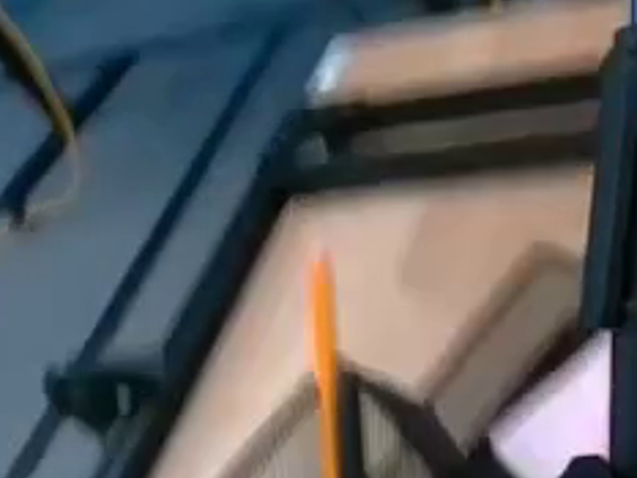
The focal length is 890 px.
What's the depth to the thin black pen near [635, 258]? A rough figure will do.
10 cm.
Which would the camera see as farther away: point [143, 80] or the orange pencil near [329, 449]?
Point [143, 80].
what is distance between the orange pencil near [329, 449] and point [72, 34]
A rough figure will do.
326 cm.
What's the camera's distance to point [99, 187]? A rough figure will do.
253 cm.
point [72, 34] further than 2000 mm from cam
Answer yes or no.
Yes.
